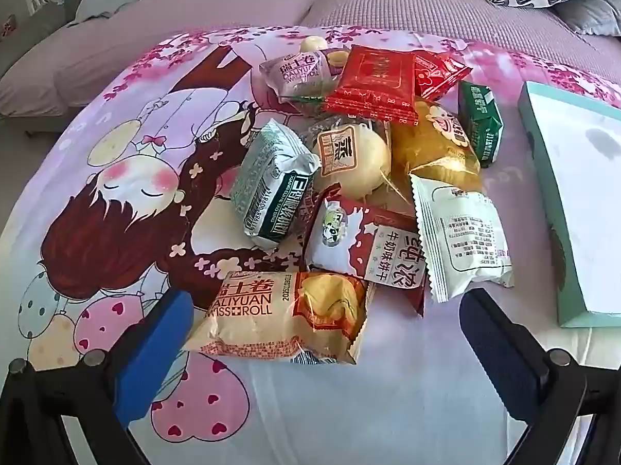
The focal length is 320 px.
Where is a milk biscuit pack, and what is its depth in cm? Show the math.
Location: (367, 252)
Edges: (361, 278), (388, 210)
Size in the image = √((388 − 361)² + (278 − 210)²) = 73 px
Physical size ≈ 3.9 cm
Depth = focal length × physical size ÷ size in the image = 320 × 3.9 ÷ 73 = 17.1 cm
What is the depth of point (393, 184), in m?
0.186
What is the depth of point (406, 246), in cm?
16.4
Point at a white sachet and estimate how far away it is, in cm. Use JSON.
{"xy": [464, 237], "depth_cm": 14.7}
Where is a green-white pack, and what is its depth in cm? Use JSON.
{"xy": [269, 185], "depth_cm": 17.6}
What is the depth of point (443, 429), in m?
0.126
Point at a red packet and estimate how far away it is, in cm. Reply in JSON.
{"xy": [377, 84], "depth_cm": 20.6}
